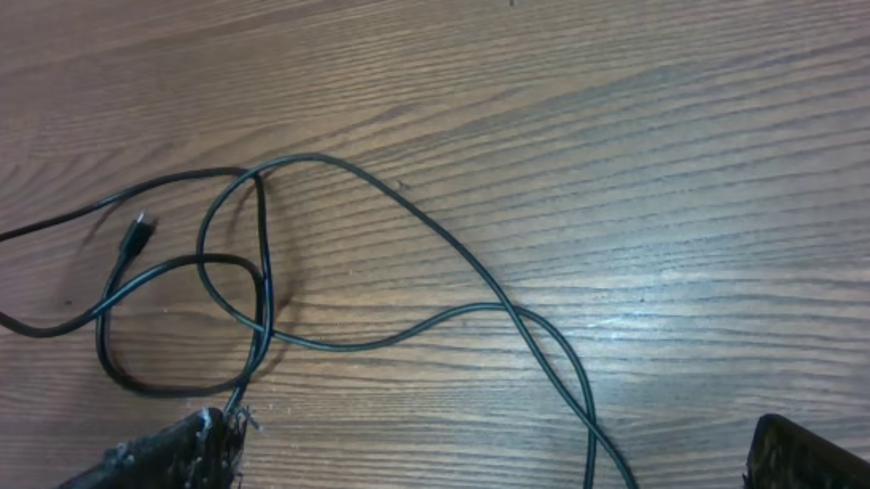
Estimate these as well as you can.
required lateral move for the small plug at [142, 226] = Left.
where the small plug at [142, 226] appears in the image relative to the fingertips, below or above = Above.
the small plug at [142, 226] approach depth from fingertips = 25 cm.
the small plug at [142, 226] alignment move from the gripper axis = 25 cm left; 6 cm down.
